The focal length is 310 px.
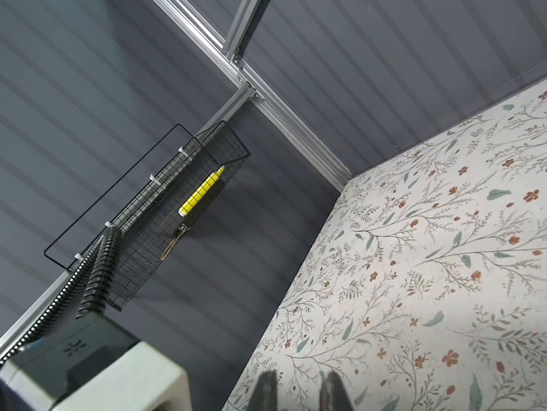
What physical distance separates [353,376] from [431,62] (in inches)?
21.24

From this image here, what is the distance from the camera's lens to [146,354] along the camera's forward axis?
0.102m

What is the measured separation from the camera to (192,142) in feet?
2.487

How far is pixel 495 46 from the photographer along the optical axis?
49.2cm

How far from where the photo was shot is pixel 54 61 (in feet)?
2.272

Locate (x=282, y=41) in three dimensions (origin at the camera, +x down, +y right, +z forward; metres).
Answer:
(-0.360, 0.024, 0.738)

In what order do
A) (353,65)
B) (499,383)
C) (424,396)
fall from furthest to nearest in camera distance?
(353,65), (424,396), (499,383)

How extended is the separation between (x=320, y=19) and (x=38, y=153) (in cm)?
61.1

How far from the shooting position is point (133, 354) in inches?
4.00

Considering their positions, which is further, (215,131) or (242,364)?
(215,131)

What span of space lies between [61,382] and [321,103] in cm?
78.9

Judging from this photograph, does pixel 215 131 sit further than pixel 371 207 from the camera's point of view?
Yes

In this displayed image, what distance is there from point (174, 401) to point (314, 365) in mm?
411

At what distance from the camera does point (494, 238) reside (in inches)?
13.22

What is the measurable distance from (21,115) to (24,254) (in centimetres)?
25.4

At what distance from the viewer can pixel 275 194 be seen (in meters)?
0.835

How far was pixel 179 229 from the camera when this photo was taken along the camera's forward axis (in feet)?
1.867

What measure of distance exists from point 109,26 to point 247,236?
0.552 meters

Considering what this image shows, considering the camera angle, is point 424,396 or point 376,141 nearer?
point 424,396

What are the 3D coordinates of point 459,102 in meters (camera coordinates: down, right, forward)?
(-0.193, 0.375, 0.589)

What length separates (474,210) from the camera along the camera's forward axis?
0.390 metres

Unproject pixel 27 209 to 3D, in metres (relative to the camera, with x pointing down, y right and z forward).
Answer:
(0.008, -0.449, 0.613)

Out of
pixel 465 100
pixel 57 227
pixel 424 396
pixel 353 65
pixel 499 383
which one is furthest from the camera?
pixel 353 65
